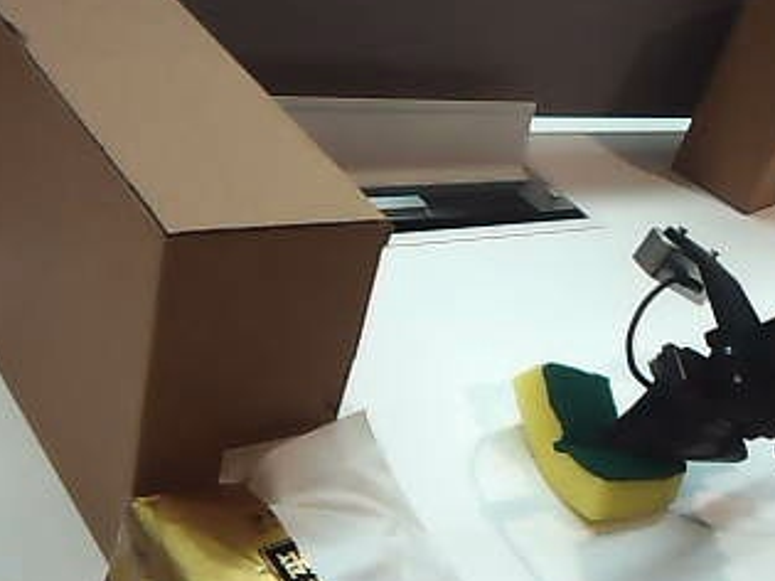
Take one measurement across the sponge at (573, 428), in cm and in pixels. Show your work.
Physical span: about 10.5 cm
Edge pixels: (524, 375), (650, 513)
Span in pixels = sqrt((650 - 524)^2 + (513 - 375)^2) = 187 px
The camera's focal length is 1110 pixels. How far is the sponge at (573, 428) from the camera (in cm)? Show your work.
Distance from the camera = focal length * physical span / span in pixels = 1110 * 10.5 / 187 = 62.3 cm
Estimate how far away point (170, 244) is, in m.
0.375
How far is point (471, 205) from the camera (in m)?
0.885
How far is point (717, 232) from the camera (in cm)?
101.1
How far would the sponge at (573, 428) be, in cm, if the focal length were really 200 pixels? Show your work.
Distance from the camera = focal length * physical span / span in pixels = 200 * 10.5 / 187 = 11.2 cm
